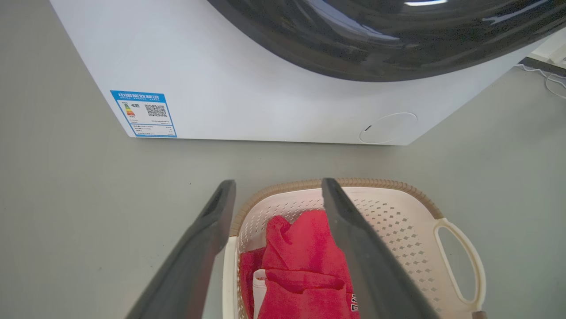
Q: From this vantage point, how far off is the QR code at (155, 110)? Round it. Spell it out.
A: thirty-two centimetres
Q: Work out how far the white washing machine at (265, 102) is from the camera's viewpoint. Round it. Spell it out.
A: thirty-three centimetres
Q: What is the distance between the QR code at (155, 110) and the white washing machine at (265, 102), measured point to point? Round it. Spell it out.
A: seventeen centimetres
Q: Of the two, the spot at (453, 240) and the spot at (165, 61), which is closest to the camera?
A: the spot at (165, 61)
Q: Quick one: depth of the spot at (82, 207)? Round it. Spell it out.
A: thirty-three centimetres
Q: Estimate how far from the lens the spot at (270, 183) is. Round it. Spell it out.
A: forty-one centimetres
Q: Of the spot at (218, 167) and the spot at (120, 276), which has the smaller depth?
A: the spot at (120, 276)
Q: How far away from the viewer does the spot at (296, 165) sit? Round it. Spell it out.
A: forty-five centimetres
